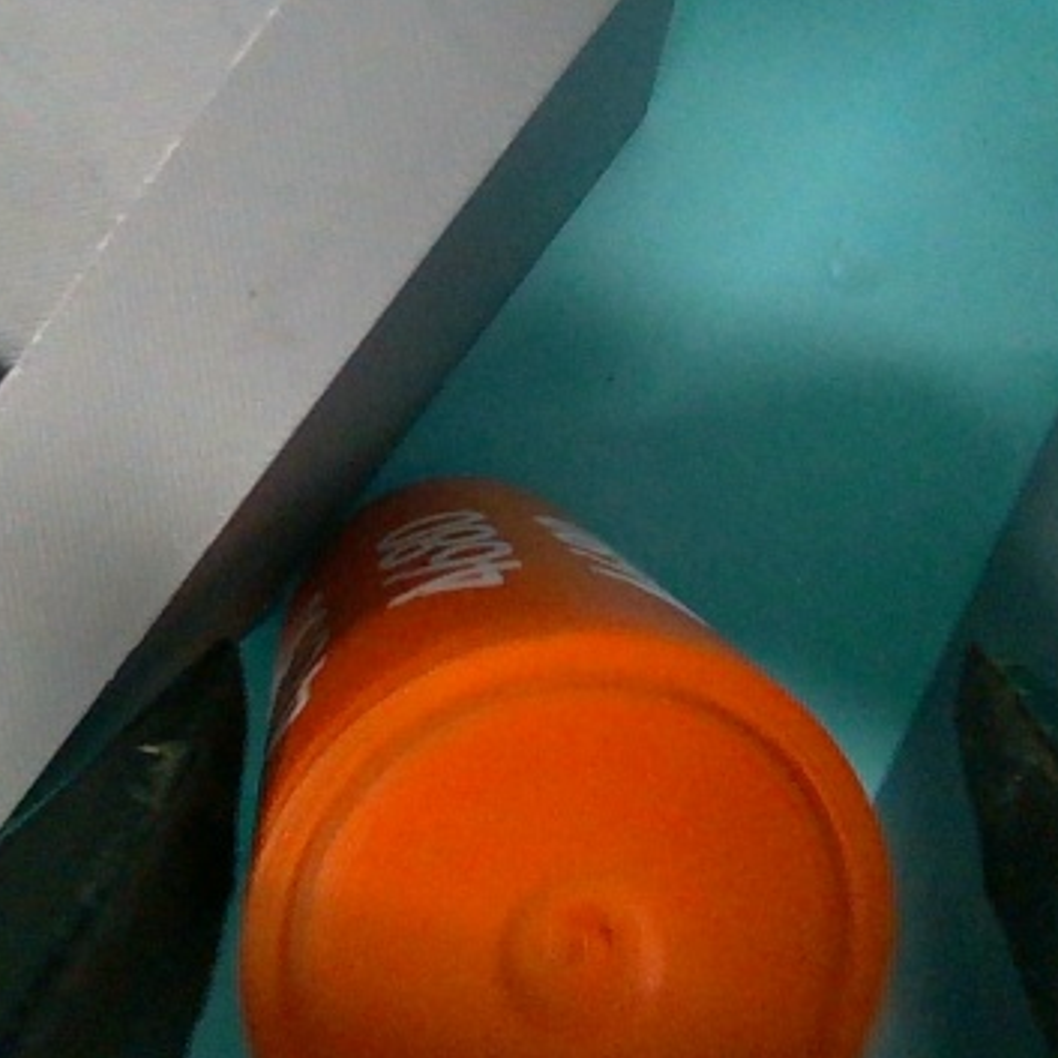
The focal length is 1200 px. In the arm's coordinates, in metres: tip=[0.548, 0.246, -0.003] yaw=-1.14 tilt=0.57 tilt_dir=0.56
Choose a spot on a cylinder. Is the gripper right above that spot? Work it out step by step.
Cylinder: at (555, 822)
Where the gripper would land: (575, 672)
Offset right in the picture: about -0.001 m
Offset up in the picture: about -0.004 m
Picture right, in the arm's axes = (cos(yaw), sin(yaw)) = (cos(-1.14), sin(-1.14)) = (0.418, -0.909)
Picture up, in the arm's axes = (-sin(yaw), cos(yaw)) = (0.909, 0.418)
Move = offset right * picture right + offset up * picture up = -0.001 * (0.418, -0.909) + (-0.004) * (0.909, 0.418) = (-0.004, -0.001) m
Target = tip + move = (0.548, 0.246) + (-0.004, -0.001) = (0.544, 0.245) m
Distance to move = sqrt((-0.004)^2 + (-0.001)^2) = 0.004 m
Lined up (within 0.02 m)? 0.004 < 0.02, so yes
